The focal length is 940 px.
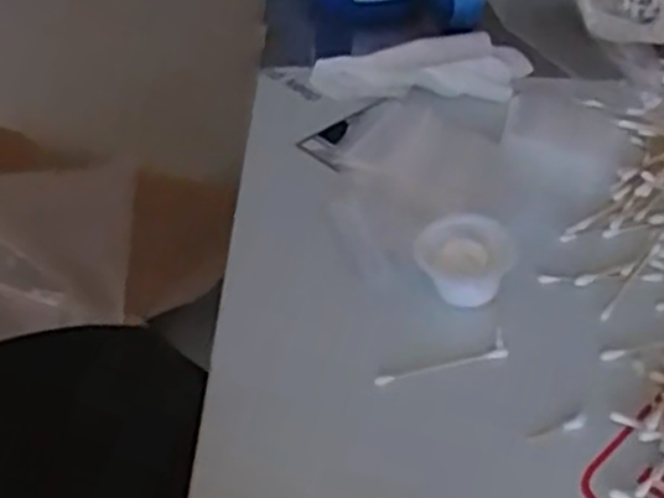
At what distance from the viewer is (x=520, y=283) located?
501mm

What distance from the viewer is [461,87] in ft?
2.100

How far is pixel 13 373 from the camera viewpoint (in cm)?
44.9

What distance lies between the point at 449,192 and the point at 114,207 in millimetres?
582

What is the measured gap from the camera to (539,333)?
48.4cm

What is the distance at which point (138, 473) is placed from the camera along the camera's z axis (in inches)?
17.73

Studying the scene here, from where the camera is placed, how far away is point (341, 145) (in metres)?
0.601

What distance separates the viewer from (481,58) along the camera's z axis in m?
0.638

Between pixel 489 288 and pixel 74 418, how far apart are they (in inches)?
8.33

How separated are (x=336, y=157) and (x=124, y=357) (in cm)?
19.2

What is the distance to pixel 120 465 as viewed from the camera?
45.1 cm

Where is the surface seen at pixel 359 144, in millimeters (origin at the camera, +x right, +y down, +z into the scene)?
(19, -66, 598)

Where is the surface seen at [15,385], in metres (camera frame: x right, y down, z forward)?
(-0.140, 0.062, 0.448)

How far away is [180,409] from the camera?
0.461m

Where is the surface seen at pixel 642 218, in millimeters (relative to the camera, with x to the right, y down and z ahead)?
(189, -19, 551)
